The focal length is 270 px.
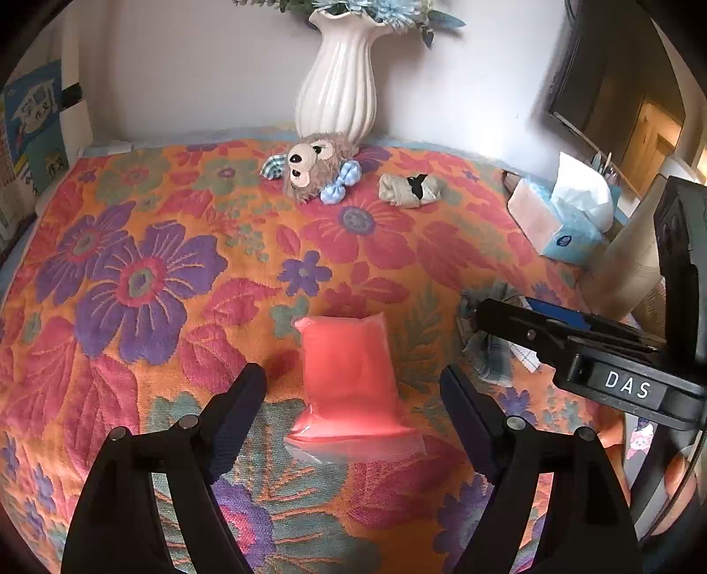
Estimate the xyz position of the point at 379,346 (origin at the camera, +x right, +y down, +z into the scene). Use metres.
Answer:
(0.013, 0.023, 0.118)

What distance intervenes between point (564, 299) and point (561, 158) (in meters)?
0.151

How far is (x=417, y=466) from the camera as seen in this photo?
10.6 cm

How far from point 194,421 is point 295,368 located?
2.48 inches

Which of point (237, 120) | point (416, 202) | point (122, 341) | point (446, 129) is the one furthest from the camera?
point (446, 129)

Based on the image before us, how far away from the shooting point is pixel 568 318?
0.469ft

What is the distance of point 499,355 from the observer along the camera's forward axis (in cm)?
14.8

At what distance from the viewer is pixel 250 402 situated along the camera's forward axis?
0.095 metres

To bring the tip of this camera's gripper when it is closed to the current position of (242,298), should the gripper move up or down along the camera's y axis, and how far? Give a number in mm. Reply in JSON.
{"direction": "up", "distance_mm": 33}

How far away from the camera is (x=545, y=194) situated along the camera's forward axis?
23.0 cm

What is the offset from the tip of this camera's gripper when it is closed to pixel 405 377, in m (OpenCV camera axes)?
(0.029, 0.007, 0.003)

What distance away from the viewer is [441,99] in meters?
0.346

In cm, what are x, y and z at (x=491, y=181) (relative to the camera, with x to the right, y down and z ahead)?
(20.8, -16.9, 33.8)

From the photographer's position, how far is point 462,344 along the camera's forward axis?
0.503 ft

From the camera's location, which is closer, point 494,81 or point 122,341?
point 122,341

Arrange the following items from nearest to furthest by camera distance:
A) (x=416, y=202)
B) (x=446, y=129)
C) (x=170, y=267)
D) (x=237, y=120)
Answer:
(x=170, y=267), (x=416, y=202), (x=237, y=120), (x=446, y=129)

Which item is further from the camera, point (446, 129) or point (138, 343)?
point (446, 129)

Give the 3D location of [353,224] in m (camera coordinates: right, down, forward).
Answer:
(0.003, -0.054, 0.205)

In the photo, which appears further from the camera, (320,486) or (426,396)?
(426,396)

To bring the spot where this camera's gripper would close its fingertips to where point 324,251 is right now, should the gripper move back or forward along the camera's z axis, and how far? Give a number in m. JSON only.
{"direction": "forward", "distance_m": 0.050}

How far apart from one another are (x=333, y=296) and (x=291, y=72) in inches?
13.19

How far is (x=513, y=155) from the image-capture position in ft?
1.507

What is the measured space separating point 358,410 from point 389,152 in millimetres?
317

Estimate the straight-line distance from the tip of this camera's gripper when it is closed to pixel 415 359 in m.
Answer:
0.037

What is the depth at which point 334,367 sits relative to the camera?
0.107 meters

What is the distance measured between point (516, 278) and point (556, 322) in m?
0.124

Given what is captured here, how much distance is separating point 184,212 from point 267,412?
16.7 centimetres
